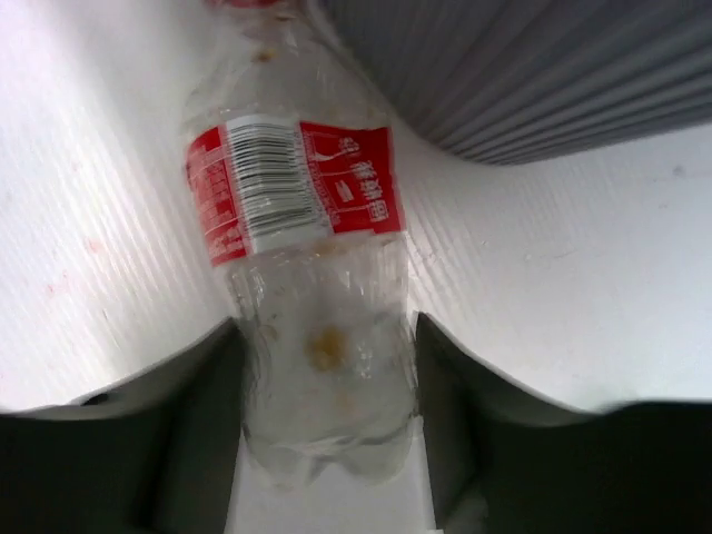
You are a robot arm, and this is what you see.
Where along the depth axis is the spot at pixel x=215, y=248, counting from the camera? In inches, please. Relative to the camera, the spot at pixel x=215, y=248 sits at a depth of 4.8 in.
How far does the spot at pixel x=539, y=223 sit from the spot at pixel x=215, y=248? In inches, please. From the spot at pixel x=215, y=248 to the spot at pixel x=539, y=223 it is 4.8 in.
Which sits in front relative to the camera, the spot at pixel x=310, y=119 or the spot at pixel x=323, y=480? Out of the spot at pixel x=310, y=119 and the spot at pixel x=323, y=480, closest to the camera is the spot at pixel x=310, y=119.
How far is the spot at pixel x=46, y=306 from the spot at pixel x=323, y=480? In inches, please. From the spot at pixel x=46, y=306 to the spot at pixel x=323, y=480 it is 4.7 in.
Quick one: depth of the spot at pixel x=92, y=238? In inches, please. From the lens, the spot at pixel x=92, y=238 is about 6.1 in away.
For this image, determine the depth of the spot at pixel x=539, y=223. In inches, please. Relative to the camera, the spot at pixel x=539, y=223 sits at a depth of 6.7 in.
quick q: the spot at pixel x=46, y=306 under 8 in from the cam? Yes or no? Yes
